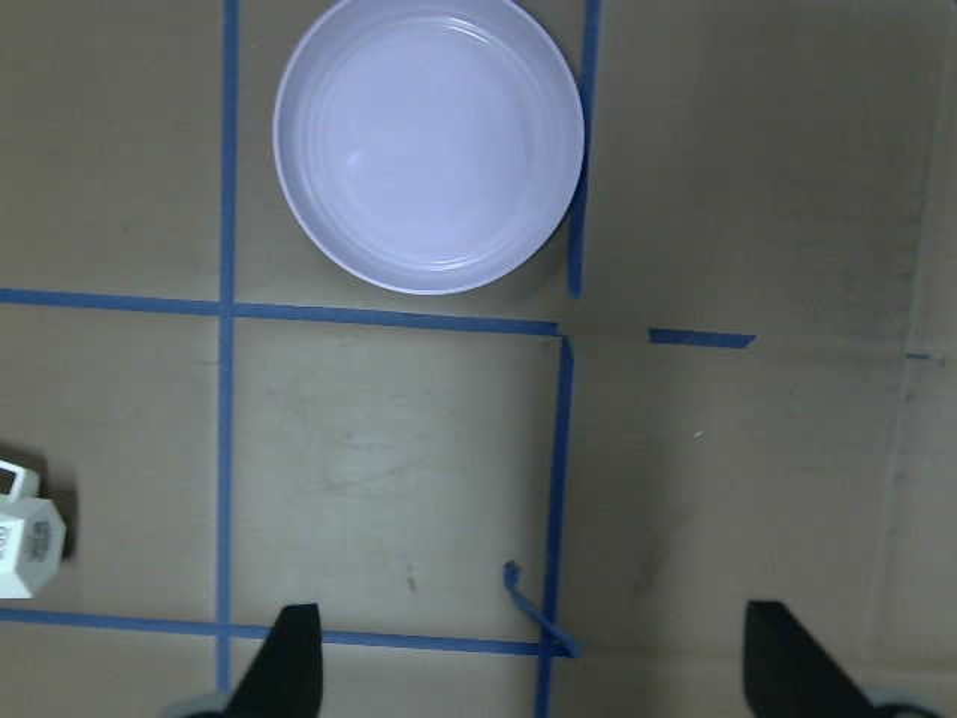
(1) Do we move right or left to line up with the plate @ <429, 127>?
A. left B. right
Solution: A
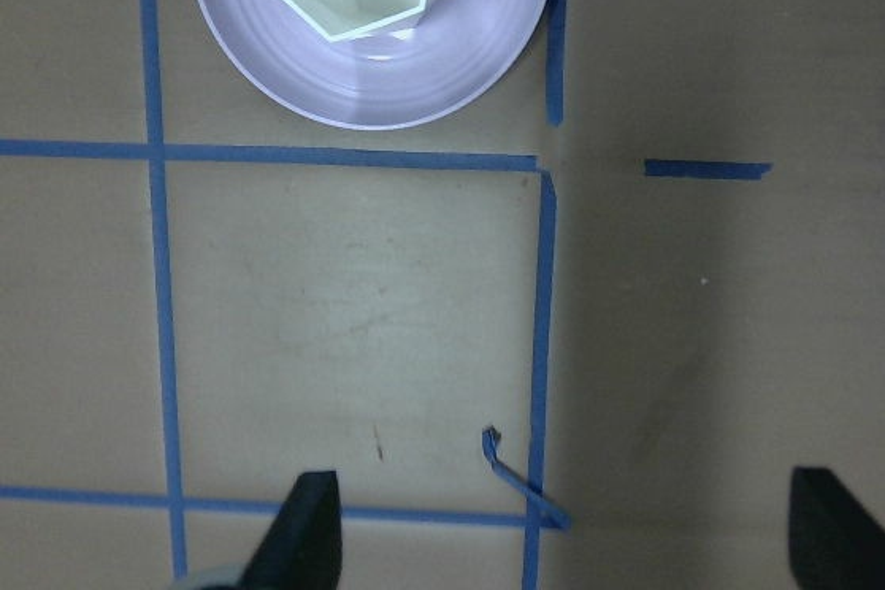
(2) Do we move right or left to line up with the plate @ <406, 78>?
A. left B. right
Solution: A
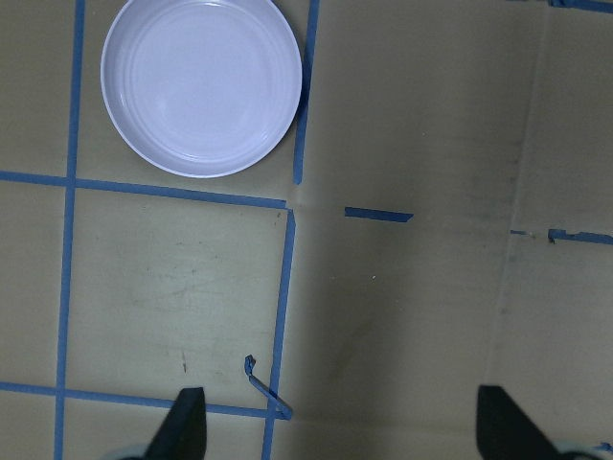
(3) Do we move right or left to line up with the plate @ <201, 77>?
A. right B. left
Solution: B
